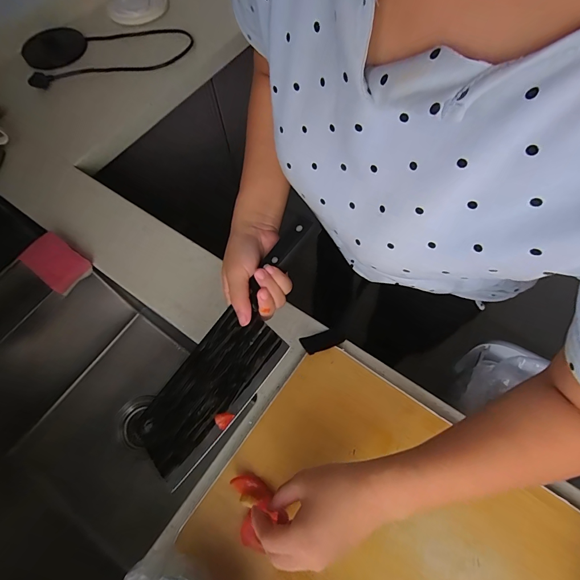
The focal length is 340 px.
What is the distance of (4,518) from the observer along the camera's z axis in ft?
1.872

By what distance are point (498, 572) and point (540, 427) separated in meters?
0.199

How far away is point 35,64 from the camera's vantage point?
30.06 inches

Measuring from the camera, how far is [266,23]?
0.243 meters

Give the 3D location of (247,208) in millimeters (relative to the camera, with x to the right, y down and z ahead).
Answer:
(-46, -89, 366)

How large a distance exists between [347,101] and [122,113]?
2.239ft

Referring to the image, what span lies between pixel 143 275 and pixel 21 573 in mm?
539

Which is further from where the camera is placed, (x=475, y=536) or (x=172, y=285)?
(x=172, y=285)

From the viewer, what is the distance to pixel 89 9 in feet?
2.844

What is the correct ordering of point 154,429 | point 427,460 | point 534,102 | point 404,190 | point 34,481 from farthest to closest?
point 34,481 > point 154,429 > point 427,460 > point 404,190 > point 534,102

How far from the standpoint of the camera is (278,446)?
0.404 metres

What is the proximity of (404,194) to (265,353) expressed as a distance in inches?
7.61

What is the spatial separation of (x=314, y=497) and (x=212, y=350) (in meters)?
0.168

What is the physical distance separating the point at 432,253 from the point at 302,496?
22.9 cm

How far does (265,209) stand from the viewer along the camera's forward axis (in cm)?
37.2

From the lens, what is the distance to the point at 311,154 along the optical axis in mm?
260

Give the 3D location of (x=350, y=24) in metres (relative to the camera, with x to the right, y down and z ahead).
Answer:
(0.032, -0.141, 0.178)

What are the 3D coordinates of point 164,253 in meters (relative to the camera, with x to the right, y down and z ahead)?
(-0.201, -0.059, 0.541)

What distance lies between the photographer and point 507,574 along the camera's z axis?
0.339m

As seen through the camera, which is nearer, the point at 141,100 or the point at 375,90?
the point at 375,90

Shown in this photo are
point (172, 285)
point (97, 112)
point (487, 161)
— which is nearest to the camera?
point (487, 161)

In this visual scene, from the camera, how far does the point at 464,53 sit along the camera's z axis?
0.147m

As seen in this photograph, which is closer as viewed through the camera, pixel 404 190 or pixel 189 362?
pixel 404 190
